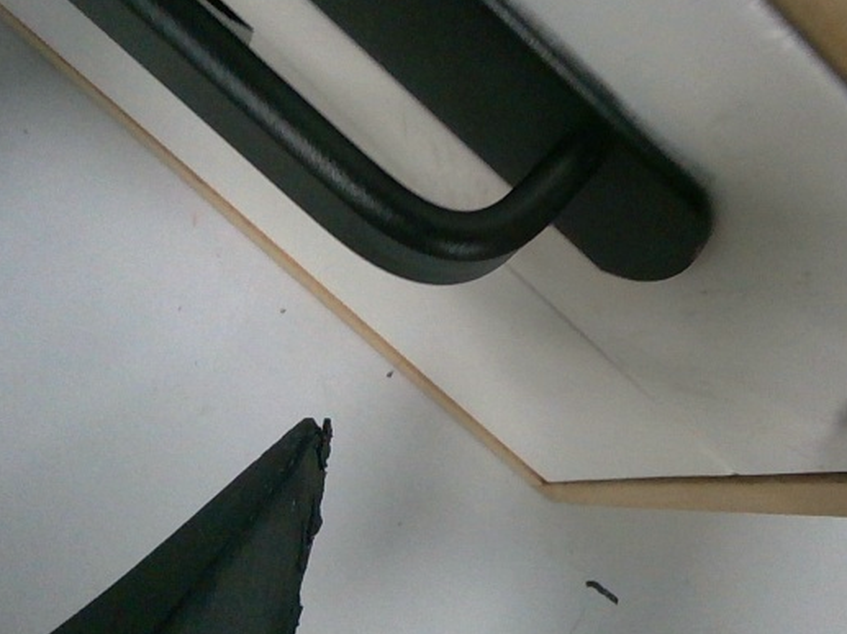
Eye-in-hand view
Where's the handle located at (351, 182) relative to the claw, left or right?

left

